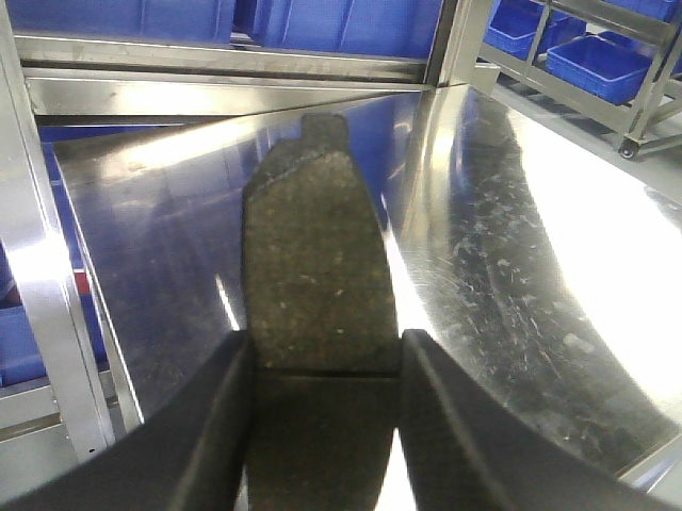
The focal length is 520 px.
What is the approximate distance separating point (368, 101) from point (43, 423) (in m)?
0.72

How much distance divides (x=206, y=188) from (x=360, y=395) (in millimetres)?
441

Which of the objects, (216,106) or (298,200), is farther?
(216,106)

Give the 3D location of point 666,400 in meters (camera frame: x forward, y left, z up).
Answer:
(0.378, -0.241, -0.120)

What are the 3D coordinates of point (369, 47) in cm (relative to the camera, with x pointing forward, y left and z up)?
(82.8, -6.4, 29.1)

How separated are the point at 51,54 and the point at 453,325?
19.28 inches

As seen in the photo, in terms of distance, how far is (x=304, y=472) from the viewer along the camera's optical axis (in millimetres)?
117

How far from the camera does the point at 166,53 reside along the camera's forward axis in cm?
61.5

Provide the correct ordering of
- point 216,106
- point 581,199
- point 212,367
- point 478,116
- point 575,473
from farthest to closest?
point 478,116 → point 216,106 → point 581,199 → point 212,367 → point 575,473

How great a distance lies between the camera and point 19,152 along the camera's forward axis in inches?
21.40

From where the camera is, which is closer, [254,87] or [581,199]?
[581,199]

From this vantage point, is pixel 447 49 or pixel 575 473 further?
pixel 447 49

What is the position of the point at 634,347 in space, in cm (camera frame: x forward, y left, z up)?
(41.8, -24.1, -9.1)

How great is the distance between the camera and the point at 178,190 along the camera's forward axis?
52.2 cm

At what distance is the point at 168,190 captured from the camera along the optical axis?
520 millimetres

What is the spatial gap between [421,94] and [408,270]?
41.8 cm

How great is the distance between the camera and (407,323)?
16.29 inches

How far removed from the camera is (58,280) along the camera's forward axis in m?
0.64

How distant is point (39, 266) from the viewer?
2.046 ft

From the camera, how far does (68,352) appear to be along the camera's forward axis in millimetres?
712

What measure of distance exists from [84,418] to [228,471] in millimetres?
826

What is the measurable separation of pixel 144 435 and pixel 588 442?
0.35 meters

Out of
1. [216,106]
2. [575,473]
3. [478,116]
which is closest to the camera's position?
[575,473]
